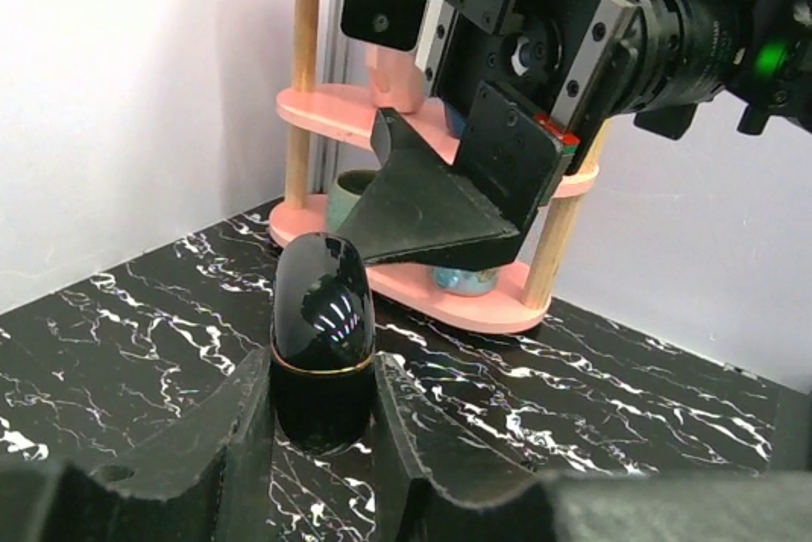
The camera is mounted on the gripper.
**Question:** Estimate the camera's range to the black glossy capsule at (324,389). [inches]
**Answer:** 4.8

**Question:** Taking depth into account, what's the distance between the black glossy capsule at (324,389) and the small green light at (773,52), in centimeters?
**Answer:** 24.7

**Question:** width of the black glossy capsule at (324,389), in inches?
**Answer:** 0.9

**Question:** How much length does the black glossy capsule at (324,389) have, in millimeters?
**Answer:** 50

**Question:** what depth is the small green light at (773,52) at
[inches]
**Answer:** 9.4

